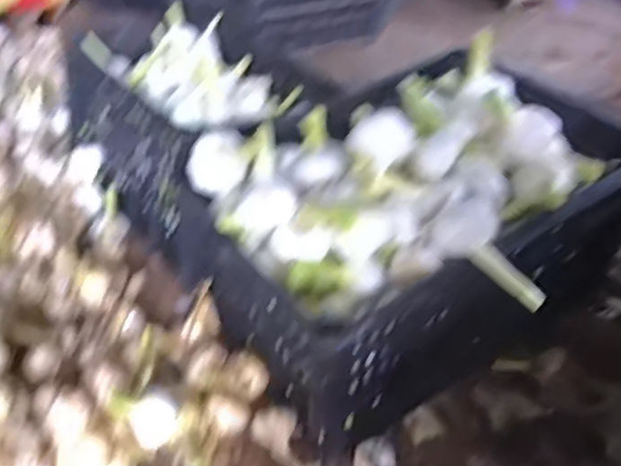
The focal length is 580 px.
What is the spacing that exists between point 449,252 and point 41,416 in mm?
411

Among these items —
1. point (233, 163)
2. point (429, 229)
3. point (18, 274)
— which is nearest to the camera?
point (429, 229)

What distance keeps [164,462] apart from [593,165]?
526 mm

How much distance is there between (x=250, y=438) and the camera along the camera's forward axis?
635mm

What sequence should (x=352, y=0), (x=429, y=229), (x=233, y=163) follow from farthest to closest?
(x=352, y=0), (x=233, y=163), (x=429, y=229)

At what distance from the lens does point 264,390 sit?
0.65 metres

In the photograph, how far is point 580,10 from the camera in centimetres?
194.0

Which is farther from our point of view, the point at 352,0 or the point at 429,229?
the point at 352,0

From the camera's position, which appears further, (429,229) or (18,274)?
(18,274)

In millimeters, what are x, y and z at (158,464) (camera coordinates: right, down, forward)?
(-158, 240, 575)

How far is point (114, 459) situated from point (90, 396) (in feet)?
0.23

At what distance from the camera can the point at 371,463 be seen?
0.63 meters

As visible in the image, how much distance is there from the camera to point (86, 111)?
97.4cm

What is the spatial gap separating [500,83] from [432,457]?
418mm

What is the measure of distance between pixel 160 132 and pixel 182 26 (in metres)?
0.33

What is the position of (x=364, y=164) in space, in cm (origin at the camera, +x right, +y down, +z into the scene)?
(4.7, -6.3, 56.7)

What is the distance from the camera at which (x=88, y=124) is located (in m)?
0.97

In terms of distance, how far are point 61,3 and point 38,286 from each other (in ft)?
2.96

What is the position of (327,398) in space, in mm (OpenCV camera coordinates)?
(16, 183, 642)

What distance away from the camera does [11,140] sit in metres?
1.03

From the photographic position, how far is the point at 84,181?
916mm

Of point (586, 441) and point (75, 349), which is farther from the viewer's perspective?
point (586, 441)

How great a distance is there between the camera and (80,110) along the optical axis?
998 millimetres
